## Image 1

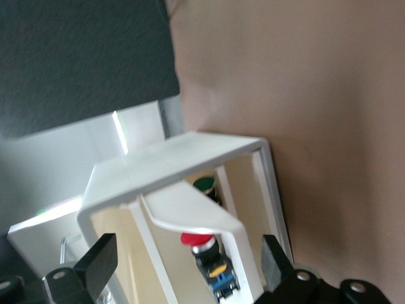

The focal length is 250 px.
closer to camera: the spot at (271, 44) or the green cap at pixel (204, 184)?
The spot at (271, 44).
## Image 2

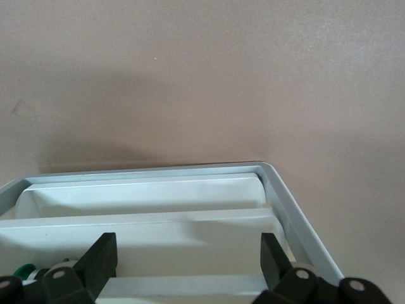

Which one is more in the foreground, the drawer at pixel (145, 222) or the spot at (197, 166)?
The drawer at pixel (145, 222).
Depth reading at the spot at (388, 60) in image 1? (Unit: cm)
Roughly 19.8 cm.
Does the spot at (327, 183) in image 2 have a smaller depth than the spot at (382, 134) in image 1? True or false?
False.
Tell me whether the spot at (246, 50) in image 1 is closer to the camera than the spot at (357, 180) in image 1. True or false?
False.
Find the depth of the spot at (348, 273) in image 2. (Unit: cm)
Roughly 33.5 cm.
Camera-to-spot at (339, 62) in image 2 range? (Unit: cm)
Roughly 23.0 cm.
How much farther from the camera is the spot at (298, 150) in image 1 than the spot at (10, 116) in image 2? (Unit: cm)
7.3 cm.
